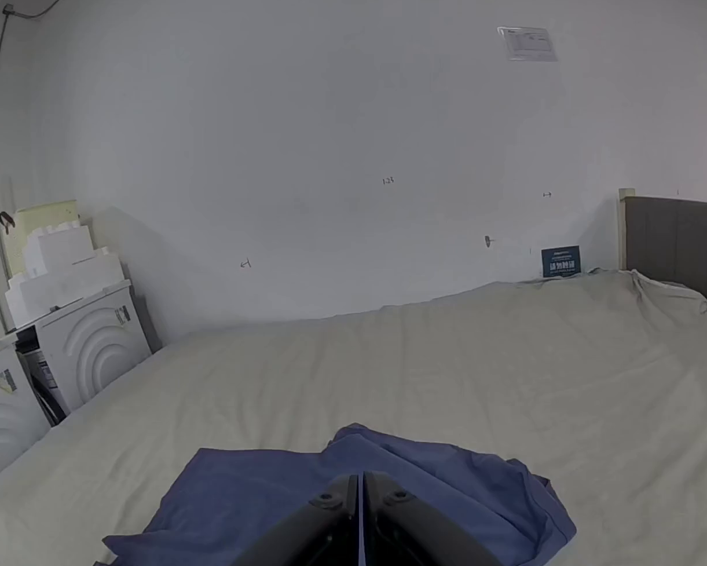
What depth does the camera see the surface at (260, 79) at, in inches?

46.5 inches

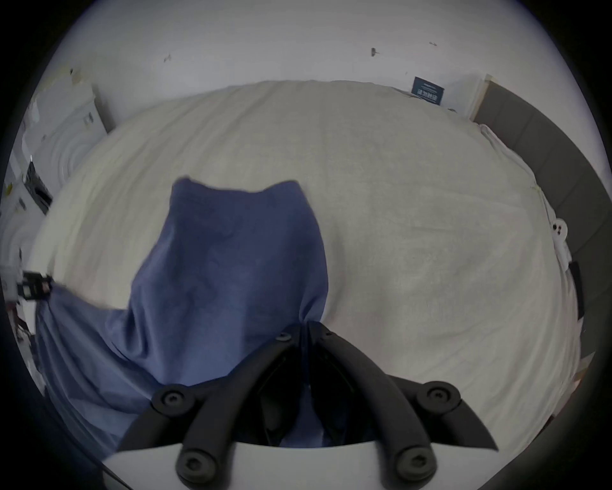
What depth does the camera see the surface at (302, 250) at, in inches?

5.2 inches

